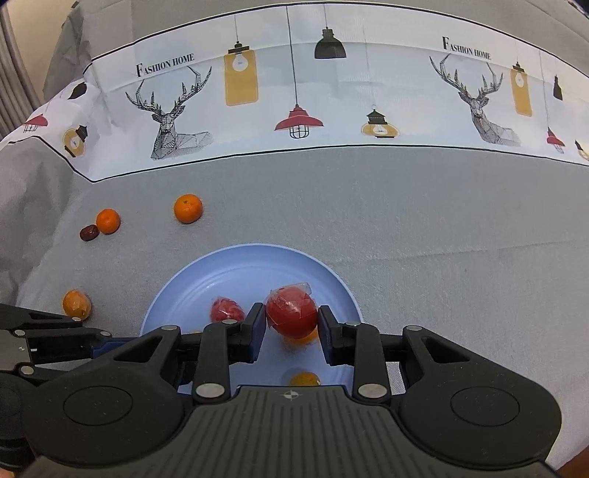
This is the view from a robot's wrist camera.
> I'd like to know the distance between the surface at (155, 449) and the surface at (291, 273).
Roughly 9.2 inches in a straight line.
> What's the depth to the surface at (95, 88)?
Roughly 16.5 inches from the viewpoint.
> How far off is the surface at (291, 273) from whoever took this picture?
The surface at (291, 273) sits about 10.5 inches away.
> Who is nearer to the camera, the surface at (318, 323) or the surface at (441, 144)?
Closer: the surface at (318, 323)
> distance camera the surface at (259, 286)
It's roughly 10.5 inches from the lens.
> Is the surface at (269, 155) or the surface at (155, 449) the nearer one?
I'd say the surface at (155, 449).
